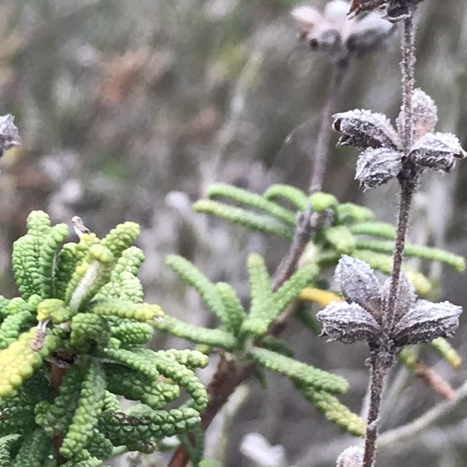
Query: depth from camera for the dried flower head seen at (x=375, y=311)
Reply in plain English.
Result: Roughly 0.172 m from the viewpoint.
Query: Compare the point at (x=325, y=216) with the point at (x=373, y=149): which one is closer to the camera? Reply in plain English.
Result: Closer: the point at (x=373, y=149)
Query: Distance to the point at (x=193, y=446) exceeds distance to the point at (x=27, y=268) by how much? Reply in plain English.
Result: 0.043 m more distance.
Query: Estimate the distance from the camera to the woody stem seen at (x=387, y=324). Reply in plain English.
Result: 0.169 m, roughly.
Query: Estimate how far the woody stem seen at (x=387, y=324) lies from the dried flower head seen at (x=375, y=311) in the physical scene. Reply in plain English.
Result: Approximately 0.004 m.
